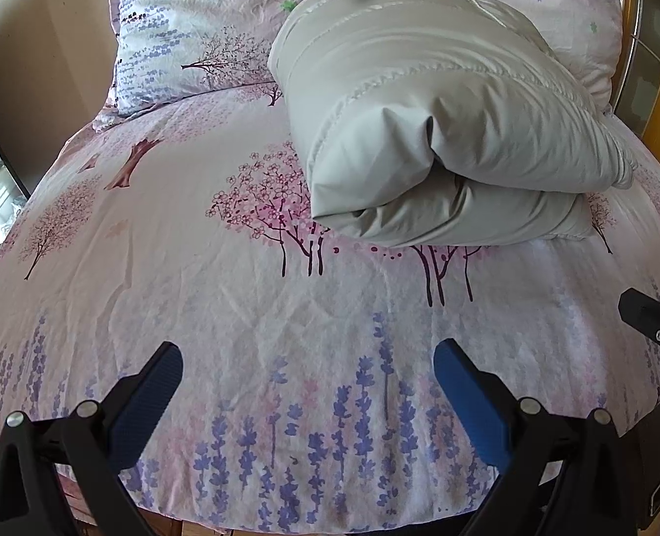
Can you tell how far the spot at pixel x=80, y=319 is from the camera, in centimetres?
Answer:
Approx. 16.2 cm.
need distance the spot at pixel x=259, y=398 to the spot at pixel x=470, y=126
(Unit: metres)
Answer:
Approx. 0.151 m.
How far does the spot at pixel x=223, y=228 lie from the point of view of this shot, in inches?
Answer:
Approx. 8.3 in.
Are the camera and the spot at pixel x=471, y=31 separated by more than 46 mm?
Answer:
Yes.
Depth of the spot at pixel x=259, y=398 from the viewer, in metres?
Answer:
Approx. 0.140 m.
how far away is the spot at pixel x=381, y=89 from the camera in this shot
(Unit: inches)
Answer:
Approx. 3.7 in.
